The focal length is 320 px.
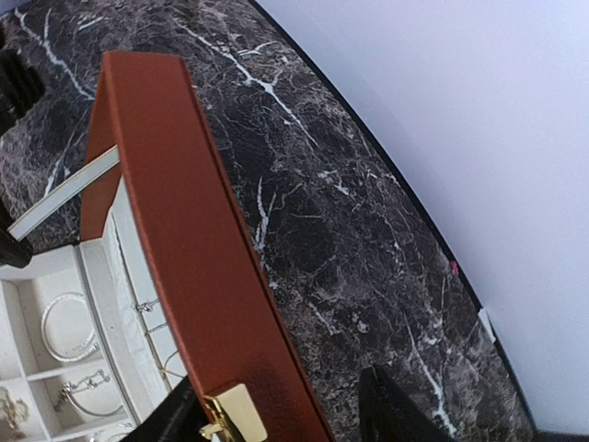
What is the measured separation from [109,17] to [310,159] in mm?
351

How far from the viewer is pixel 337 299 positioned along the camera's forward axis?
320mm

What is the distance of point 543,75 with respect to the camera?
0.22m

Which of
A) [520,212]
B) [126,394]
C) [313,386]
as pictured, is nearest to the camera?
[126,394]

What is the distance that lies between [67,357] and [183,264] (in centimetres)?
23.8

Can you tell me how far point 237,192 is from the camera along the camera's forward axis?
1.045 feet

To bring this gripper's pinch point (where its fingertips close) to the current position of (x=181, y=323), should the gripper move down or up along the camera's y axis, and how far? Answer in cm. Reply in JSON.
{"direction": "up", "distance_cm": 2.9}

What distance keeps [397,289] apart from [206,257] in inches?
12.69

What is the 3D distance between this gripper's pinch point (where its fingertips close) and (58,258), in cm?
20.6

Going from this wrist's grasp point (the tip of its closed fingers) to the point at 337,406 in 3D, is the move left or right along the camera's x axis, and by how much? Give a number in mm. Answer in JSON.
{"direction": "right", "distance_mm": 52}

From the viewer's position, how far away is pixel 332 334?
30.6 cm

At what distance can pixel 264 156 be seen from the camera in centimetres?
34.4

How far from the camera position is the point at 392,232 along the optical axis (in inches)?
14.70

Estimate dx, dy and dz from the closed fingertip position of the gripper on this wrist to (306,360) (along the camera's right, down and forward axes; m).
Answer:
(0.020, 0.084, 0.195)

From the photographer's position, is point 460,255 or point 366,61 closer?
point 366,61

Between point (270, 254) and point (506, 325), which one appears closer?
point (270, 254)

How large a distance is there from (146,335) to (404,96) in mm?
381

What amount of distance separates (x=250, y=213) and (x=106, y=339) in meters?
0.18

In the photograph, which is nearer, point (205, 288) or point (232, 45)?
point (205, 288)

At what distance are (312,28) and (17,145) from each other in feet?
1.38

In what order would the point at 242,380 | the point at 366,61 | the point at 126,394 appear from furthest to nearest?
the point at 366,61
the point at 126,394
the point at 242,380

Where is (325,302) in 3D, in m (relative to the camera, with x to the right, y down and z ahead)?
(0.040, 0.083, 0.315)

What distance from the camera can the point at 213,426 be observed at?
5.9 centimetres

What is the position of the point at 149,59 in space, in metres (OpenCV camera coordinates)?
(-0.043, -0.052, 0.085)

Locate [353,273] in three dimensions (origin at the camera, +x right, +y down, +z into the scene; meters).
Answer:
(0.074, 0.057, 0.336)

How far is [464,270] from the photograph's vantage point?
1.357 ft

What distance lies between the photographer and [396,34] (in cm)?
32.3
